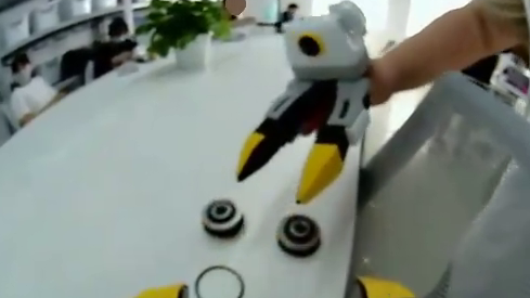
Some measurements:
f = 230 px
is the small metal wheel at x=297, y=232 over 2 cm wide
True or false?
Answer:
True
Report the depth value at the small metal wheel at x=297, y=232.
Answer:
Approximately 21.0 cm
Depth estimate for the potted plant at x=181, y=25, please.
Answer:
Approximately 60.9 cm
